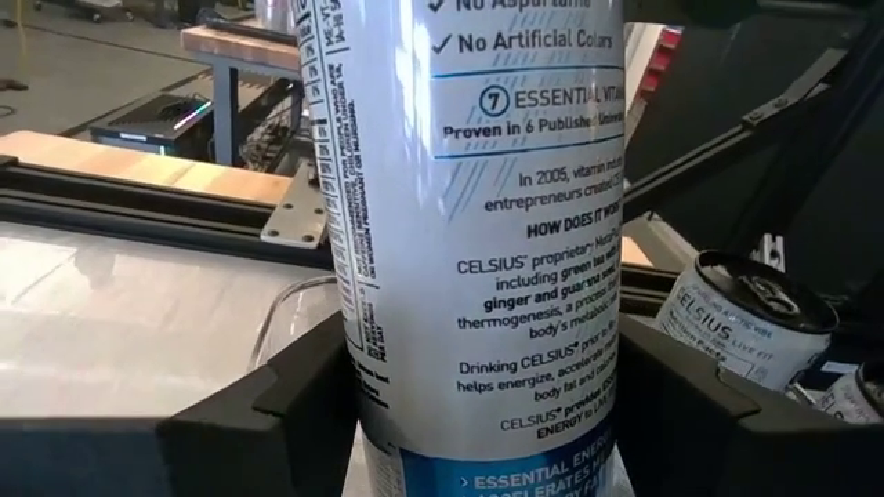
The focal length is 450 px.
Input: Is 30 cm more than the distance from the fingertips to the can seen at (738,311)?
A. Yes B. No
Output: A
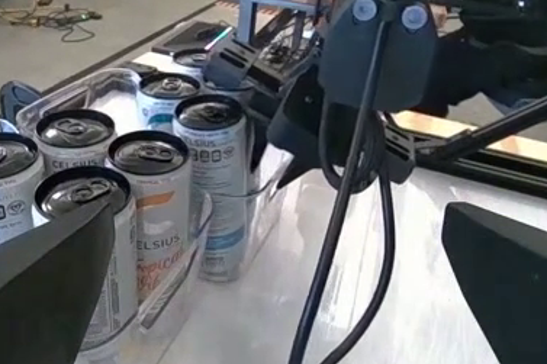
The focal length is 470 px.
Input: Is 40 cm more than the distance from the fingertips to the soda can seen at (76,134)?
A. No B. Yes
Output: B
